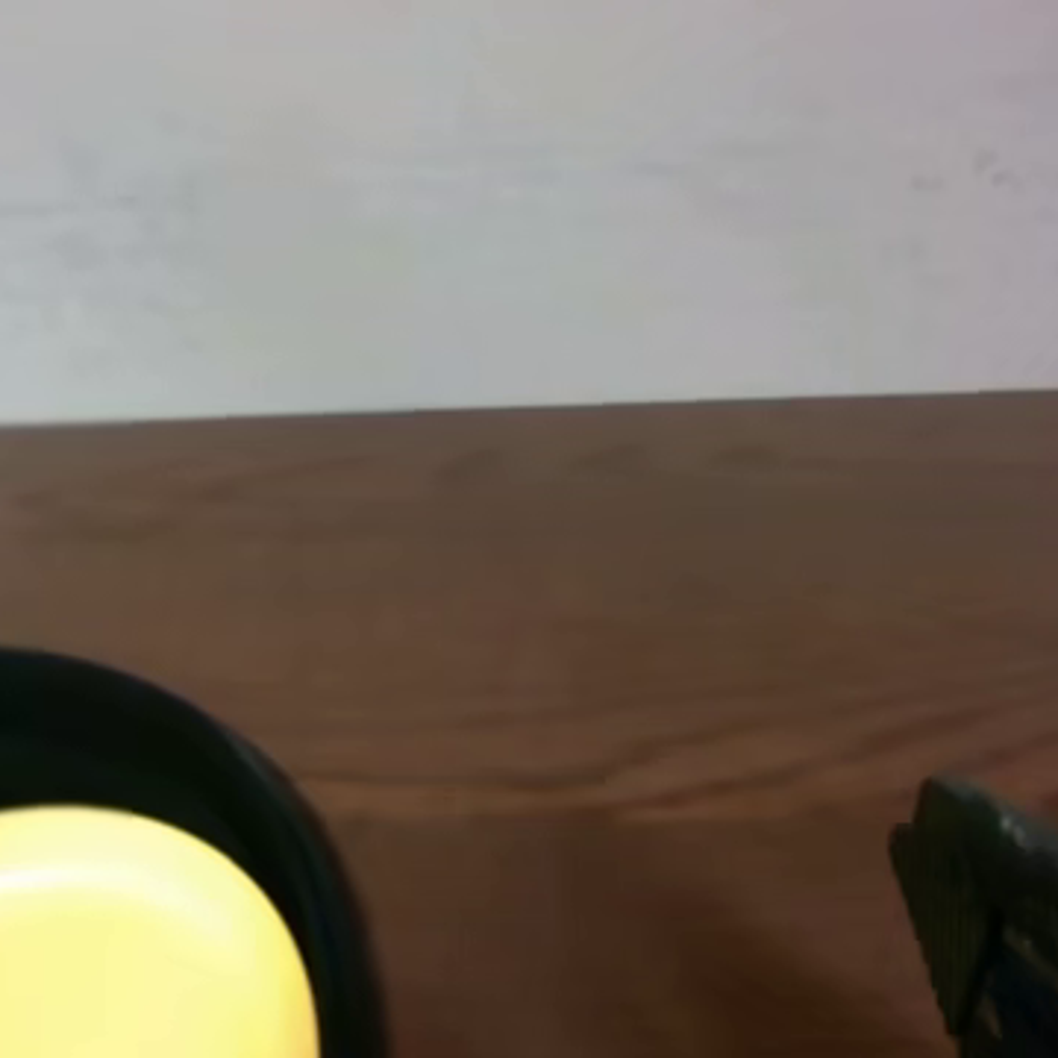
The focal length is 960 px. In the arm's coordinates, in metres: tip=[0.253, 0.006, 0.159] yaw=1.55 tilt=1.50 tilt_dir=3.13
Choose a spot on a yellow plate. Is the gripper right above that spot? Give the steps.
Yellow plate: at (136, 927)
Going straight down, the gripper lands: below the picture
Gap right in the picture ≈ -0.087 m
Gap up in the picture ≈ 0.119 m
Picture right, in the arm's axes = (cos(yaw), sin(yaw)) = (cos(1.55), sin(1.55)) = (0.021, 1.000)
Picture up, in the arm's axes = (-sin(yaw), cos(yaw)) = (-1.000, 0.021)
Move = gap right × picture right + gap up × picture up = -0.087 × (0.021, 1.000) + 0.119 × (-1.000, 0.021) = (-0.121, -0.085) m
Goal = tip + move = (0.253, 0.006) + (-0.121, -0.085) = (0.132, -0.079) m
Length of the move = √((-0.121)² + (-0.085)²) = 0.148 m
Lined up (within 0.02 m)? 0.148 ≥ 0.02, so no
